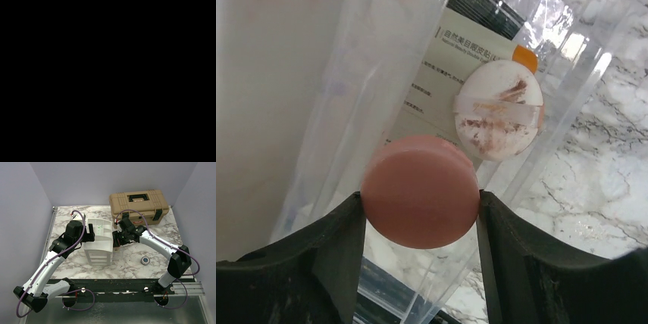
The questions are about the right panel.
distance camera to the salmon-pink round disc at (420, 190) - 0.130 m
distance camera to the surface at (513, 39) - 0.161 m
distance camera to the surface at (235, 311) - 0.052 m
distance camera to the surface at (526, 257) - 0.068 m
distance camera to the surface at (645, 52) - 0.207 m
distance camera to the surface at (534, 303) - 0.062 m
